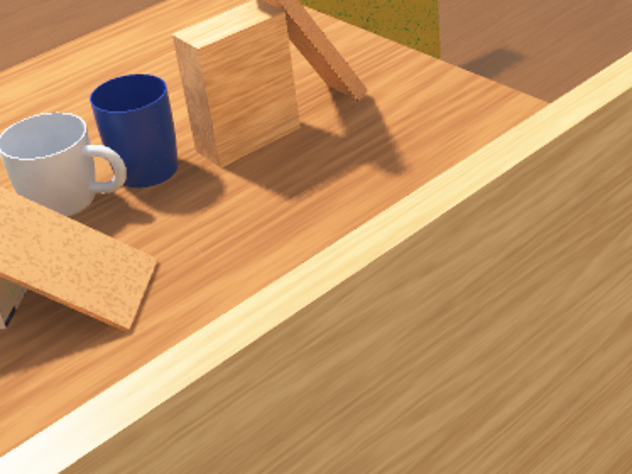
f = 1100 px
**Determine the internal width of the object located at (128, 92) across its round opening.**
6.5 centimetres

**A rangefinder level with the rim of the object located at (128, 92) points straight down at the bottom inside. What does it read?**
7.7 centimetres

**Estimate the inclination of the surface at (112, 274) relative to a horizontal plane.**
33°

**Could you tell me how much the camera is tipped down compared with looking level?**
37°

